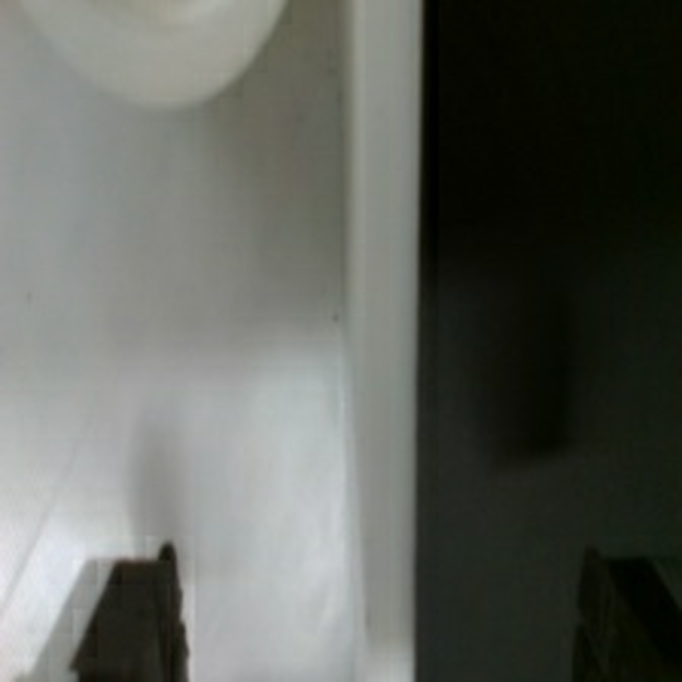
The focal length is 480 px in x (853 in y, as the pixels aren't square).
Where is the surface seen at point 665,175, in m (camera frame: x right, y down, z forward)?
(0.060, -0.017, 0.091)

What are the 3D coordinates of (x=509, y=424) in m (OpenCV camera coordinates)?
(0.034, 0.010, 0.100)

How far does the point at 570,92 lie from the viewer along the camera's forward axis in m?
0.086

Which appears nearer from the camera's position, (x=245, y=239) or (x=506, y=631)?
(x=245, y=239)

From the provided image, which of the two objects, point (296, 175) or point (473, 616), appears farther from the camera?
point (473, 616)

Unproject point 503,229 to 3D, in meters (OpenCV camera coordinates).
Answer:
(0.030, -0.011, 0.091)

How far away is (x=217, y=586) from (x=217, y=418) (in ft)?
0.072

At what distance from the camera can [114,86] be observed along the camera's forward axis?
0.079 meters

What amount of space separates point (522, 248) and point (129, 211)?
72mm

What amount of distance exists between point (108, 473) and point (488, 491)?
77mm

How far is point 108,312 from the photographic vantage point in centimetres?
8.7

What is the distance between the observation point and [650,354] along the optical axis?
9.9cm

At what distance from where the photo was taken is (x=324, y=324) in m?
0.091

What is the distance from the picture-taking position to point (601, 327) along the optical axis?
97 mm

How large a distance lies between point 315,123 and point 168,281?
3.1 centimetres

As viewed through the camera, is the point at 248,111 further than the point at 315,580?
No

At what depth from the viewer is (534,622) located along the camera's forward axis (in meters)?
0.111

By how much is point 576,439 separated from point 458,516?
0.087ft

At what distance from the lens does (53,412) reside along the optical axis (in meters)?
0.090

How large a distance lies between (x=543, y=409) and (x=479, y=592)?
27 mm

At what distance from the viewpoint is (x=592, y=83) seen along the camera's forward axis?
0.283 feet
